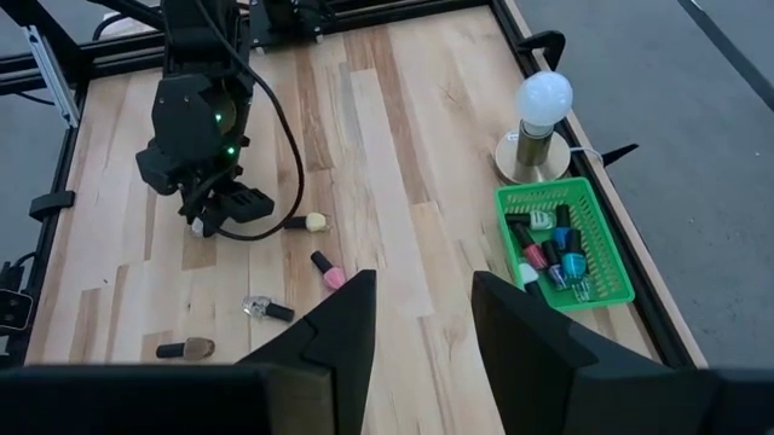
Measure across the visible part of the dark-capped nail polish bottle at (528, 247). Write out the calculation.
Real size ≈ 6.5 cm
Edge pixels: (513, 225), (543, 268)
Size in the image = √((543 − 513)² + (268 − 225)²) = 52 px
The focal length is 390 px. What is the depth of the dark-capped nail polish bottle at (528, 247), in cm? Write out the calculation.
Depth = focal length × real size / size in the image = 390 × 6.5 / 52 = 48.8 cm
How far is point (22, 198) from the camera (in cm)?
58.7
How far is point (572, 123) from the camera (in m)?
0.565
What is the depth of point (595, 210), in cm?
45.7
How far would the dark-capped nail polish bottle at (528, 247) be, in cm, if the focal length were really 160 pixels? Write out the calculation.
Depth = focal length × real size / size in the image = 160 × 6.5 / 52 = 20.0 cm
